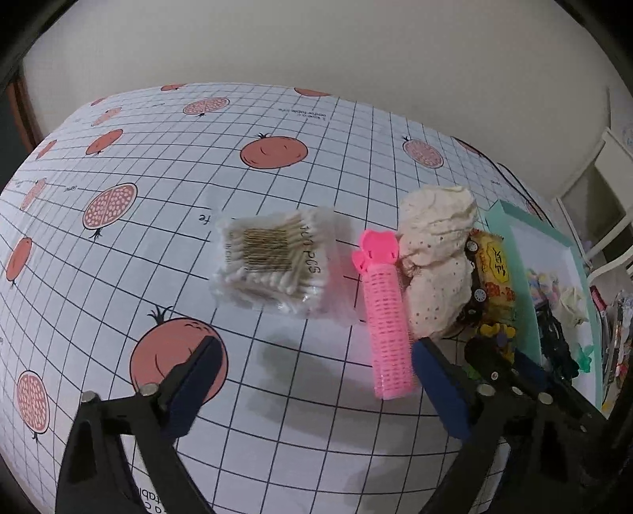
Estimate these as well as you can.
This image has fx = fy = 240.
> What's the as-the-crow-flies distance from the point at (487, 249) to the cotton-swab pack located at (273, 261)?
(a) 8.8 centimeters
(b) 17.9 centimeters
b
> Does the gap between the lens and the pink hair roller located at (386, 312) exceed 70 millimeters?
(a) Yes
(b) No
a
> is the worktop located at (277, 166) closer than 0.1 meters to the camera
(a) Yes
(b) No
b
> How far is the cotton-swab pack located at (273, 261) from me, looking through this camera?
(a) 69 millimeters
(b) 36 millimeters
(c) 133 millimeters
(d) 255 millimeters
c
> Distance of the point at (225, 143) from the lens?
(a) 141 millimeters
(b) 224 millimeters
b
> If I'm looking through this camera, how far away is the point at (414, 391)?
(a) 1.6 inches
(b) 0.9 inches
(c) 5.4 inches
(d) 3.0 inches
c
